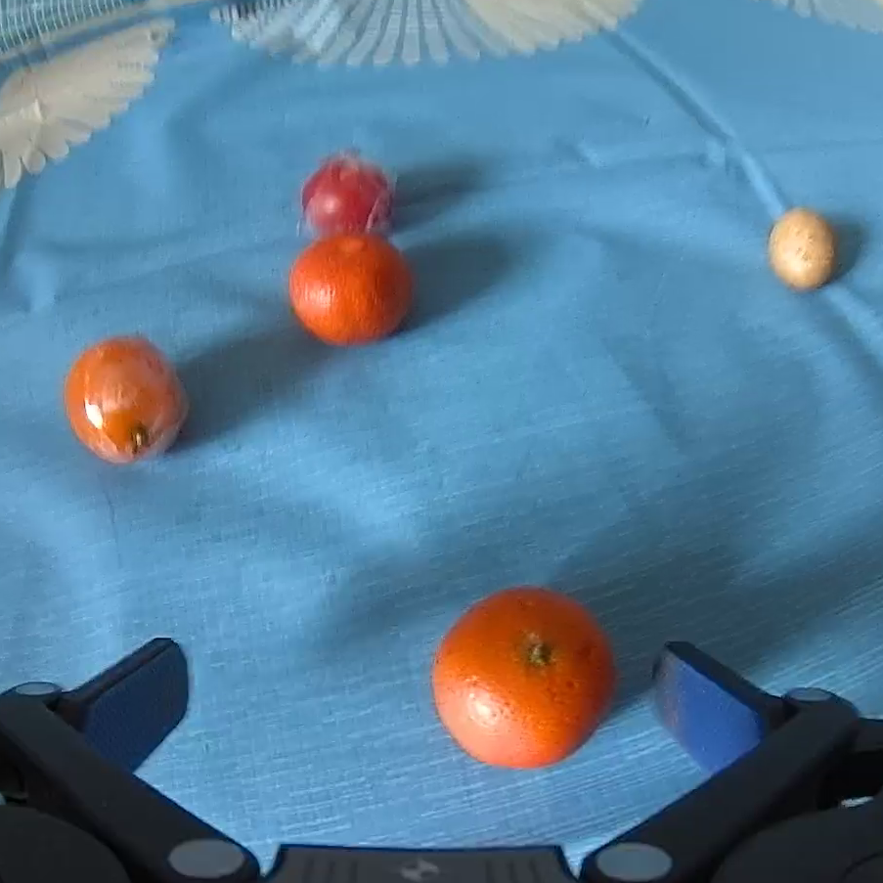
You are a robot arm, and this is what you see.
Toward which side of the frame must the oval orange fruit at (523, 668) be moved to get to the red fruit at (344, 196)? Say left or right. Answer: left
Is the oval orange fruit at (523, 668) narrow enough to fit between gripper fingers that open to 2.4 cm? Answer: No
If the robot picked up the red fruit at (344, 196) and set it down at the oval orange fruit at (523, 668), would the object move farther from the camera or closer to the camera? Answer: closer
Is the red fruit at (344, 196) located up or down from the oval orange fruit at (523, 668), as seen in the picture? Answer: up
